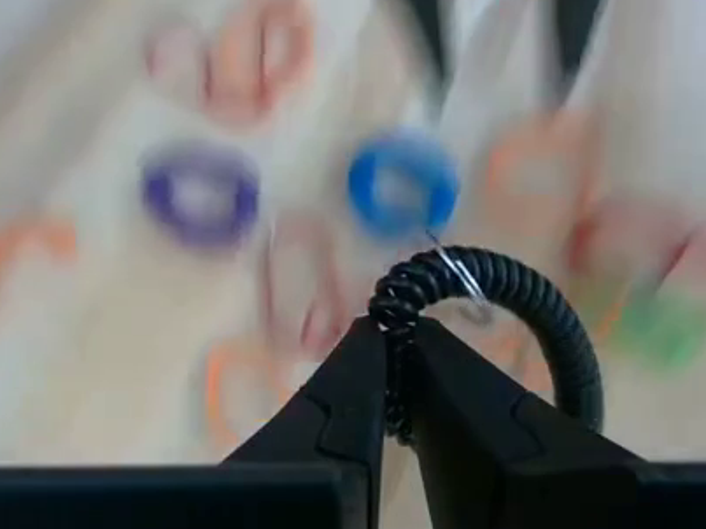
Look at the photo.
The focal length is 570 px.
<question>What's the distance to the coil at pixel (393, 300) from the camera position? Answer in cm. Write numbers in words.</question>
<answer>Eleven centimetres</answer>
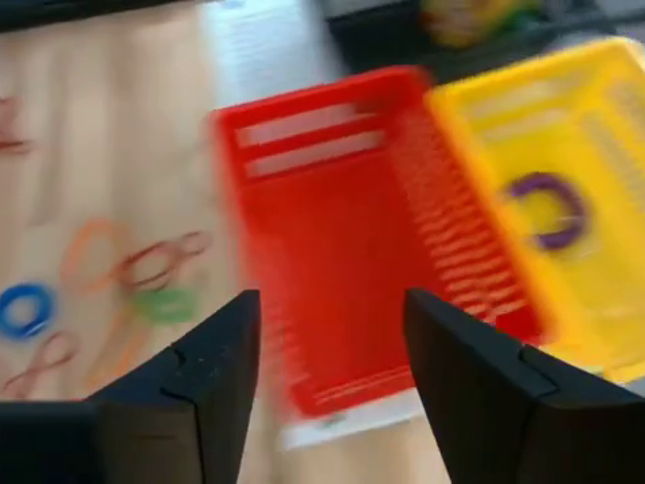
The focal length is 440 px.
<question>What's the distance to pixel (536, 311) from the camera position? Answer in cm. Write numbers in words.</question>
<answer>Eighteen centimetres</answer>
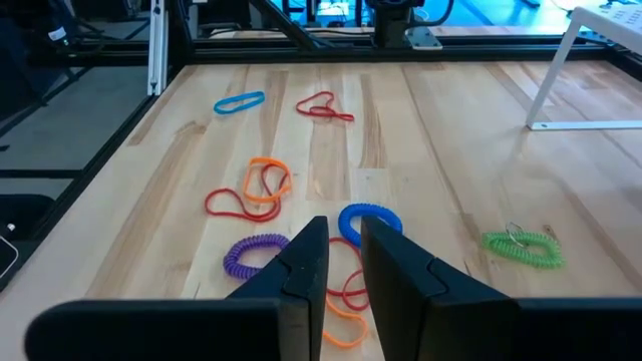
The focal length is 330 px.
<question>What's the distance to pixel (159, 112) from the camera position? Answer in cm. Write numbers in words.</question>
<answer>Forty-five centimetres</answer>
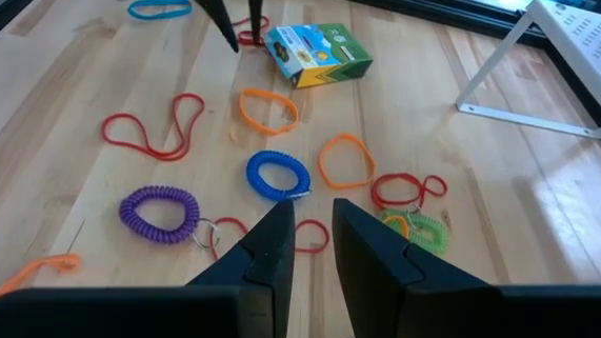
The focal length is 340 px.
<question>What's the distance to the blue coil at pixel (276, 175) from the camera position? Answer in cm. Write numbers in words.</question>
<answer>Thirty centimetres</answer>
